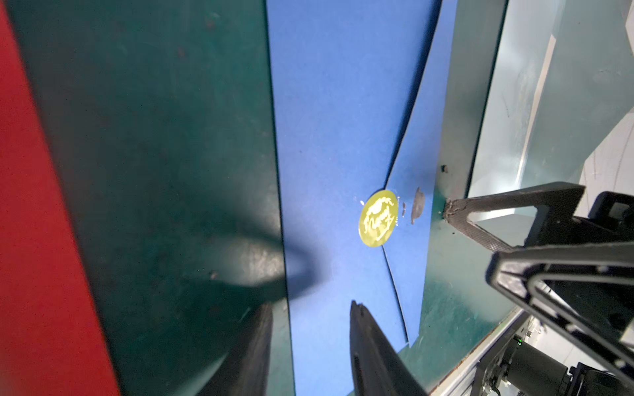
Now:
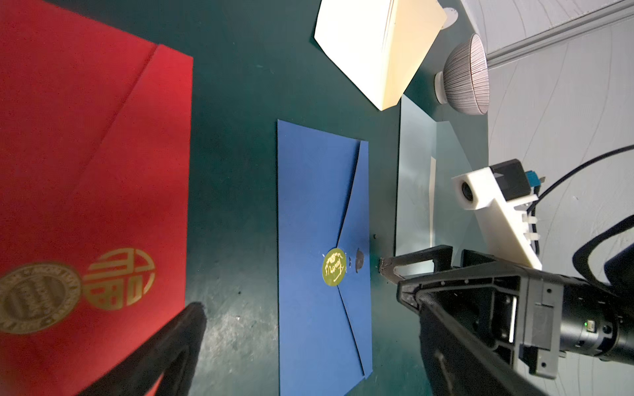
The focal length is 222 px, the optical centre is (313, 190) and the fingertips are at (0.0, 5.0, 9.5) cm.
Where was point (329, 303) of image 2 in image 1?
[368, 270]
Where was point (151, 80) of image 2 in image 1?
out of view
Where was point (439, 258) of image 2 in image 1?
[551, 204]
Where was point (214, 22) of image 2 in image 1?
out of view
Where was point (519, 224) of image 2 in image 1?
out of view
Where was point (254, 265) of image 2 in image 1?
[238, 226]
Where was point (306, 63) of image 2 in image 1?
out of view
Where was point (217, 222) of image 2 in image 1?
[134, 149]
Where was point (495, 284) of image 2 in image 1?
out of view
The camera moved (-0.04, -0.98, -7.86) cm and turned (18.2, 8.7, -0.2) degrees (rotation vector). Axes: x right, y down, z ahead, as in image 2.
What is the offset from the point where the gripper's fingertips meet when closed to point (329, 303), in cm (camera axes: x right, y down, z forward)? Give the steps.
Same point in image 1: (368, 270)
Lens distortion: small
Without the rotation = (368, 270) rotated by (-18.2, -8.7, 0.2) degrees = (339, 360)
Shift in y = 360 - 303 = 57 px
Pixels from centre = 360 - 190 = 170 px
Depth = (focal length × move down - pixels from centre × move ahead) / shift = (222 × (-0.98) - 170 × (-7.86)) / 57 = (-217.56 - (-1336.2)) / 57 = 1118.64 / 57 = 19.6 cm
Right of the camera ≈ 1.4 cm
Down from the camera ≈ 9.4 cm
From the fingertips = (right, down, depth) - fingertips = (1.4, 9.4, 19.6) - (0.0, 5.0, 9.5) = (1.4, 4.4, 10.1) cm
Between the fingers? no
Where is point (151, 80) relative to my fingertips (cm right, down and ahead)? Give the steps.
Same point in image 1: out of view, so can't triangulate
Estimated depth ≈ 11.2 cm
Right of the camera ≈ -8.2 cm
Down from the camera ≈ -5.2 cm
From the fingertips = (right, down, depth) - fingertips = (-8.2, -5.2, 11.2) - (0.0, 5.0, 9.5) = (-8.2, -10.2, 1.7) cm
Between the fingers? no
